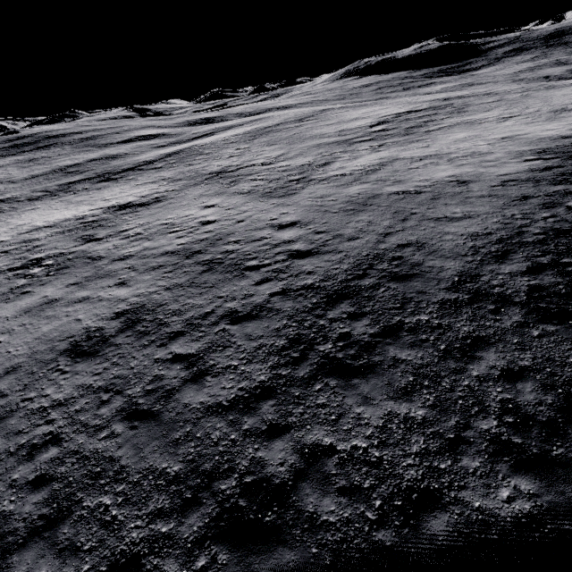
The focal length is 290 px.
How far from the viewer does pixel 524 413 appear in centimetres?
624

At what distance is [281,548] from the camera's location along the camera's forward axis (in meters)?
5.34

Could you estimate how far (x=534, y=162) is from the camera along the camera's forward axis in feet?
47.5

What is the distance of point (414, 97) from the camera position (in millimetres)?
46688

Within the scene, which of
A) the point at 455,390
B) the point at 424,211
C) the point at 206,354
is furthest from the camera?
the point at 424,211

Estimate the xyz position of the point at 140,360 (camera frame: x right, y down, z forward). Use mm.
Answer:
(-4769, 2450, 9391)

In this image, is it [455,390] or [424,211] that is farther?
[424,211]

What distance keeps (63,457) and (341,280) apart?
955 cm

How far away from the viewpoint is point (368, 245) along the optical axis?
11.9 m

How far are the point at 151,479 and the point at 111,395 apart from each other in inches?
122

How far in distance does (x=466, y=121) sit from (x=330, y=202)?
1840cm

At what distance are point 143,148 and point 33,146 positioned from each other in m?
51.0

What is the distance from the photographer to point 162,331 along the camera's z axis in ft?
33.8

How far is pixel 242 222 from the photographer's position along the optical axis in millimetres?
16344

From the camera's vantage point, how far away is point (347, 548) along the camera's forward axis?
17.0 ft

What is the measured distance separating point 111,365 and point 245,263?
6375 millimetres

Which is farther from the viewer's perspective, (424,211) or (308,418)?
(424,211)

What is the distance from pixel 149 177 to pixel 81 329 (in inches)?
1075

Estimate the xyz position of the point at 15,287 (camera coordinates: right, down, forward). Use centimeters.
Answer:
(-1450, 7, 1534)

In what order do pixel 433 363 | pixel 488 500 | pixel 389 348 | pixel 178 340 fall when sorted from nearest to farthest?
pixel 488 500 → pixel 433 363 → pixel 389 348 → pixel 178 340

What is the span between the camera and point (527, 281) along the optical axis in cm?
873

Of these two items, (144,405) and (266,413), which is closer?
(266,413)

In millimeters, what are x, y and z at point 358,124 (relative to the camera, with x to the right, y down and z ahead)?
(8325, -18438, 32688)
